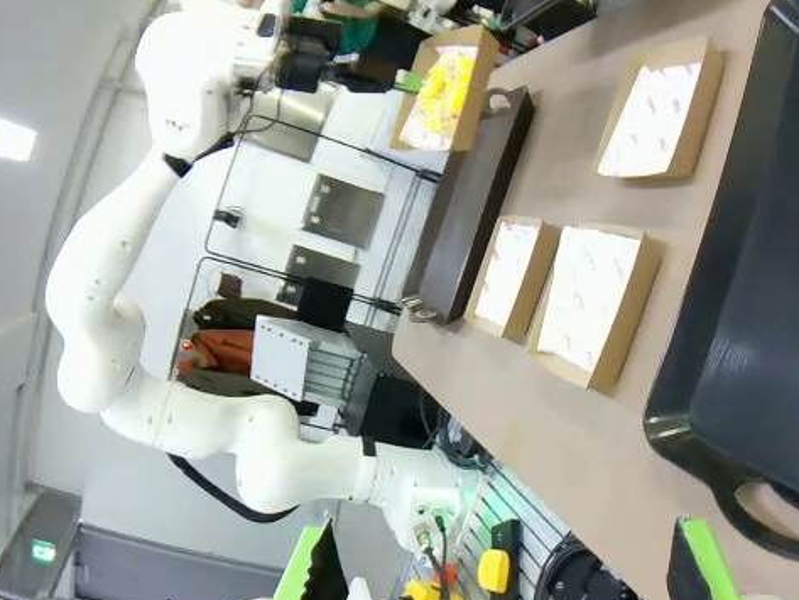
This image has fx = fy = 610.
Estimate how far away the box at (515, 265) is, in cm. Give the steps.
Real span ~ 15.1 cm
Edges: (491, 334), (533, 218)
Span in the image = sqrt((533 - 491)**2 + (334 - 218)**2) = 123 px
Depth = focal length * real span / span in the image = 610 * 15.1 / 123 = 74.9 cm
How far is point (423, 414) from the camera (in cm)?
188.0
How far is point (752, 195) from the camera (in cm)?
42.2
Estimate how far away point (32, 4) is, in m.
1.812
